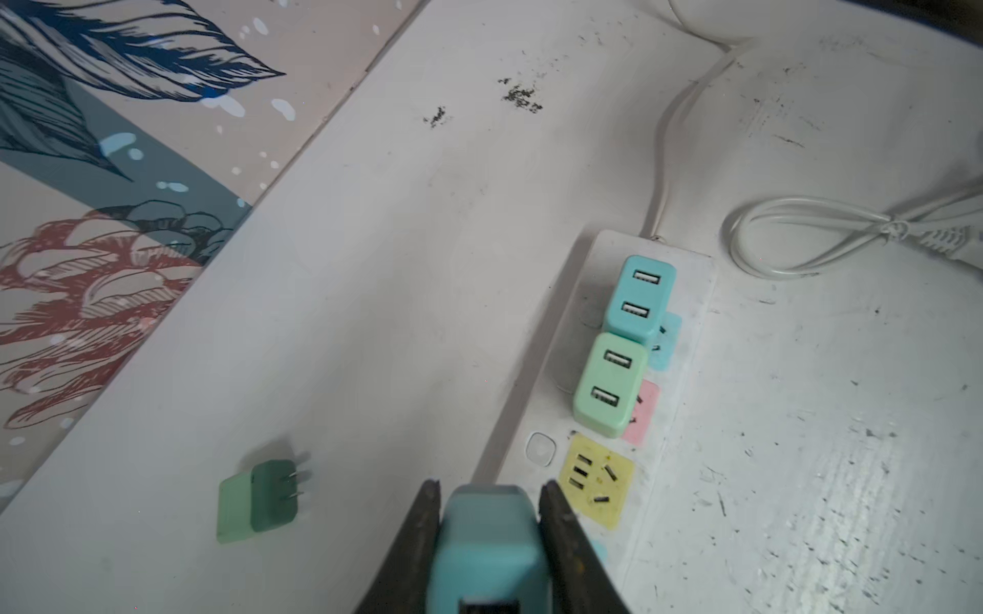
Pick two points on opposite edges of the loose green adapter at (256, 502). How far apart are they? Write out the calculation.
Actual size ~ 4.2 cm
Edge pixels: (245, 471), (266, 531)
Size in pixels = sqrt((266 - 245)**2 + (531 - 471)**2) = 64 px
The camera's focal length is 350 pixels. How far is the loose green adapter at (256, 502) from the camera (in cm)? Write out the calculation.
Depth = focal length * actual size / size in pixels = 350 * 4.2 / 64 = 23.0 cm
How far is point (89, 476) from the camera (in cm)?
32.2
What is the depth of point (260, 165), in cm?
42.7
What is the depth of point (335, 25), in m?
0.43
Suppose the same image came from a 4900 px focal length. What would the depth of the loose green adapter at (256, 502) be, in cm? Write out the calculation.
Depth = focal length * actual size / size in pixels = 4900 * 4.2 / 64 = 321.6 cm
